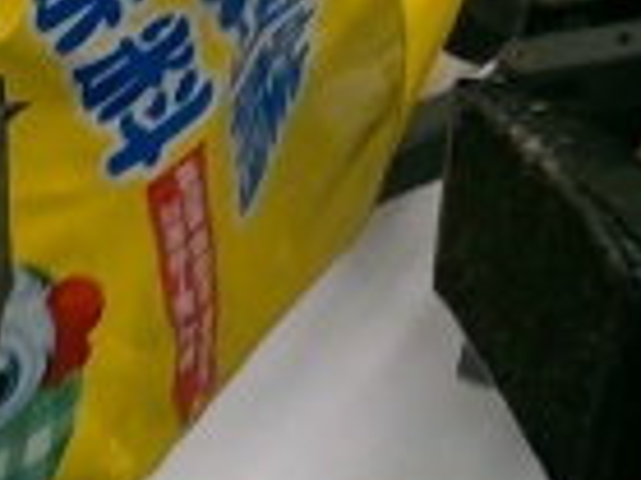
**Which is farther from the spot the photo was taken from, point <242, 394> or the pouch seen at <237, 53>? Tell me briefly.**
That would be point <242, 394>.

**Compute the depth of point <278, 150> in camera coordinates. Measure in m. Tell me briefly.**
The camera is 0.154 m from point <278, 150>.

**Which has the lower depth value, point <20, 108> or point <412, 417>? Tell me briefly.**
Point <20, 108> is closer.

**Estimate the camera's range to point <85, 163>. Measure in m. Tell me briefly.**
0.149 m or so.

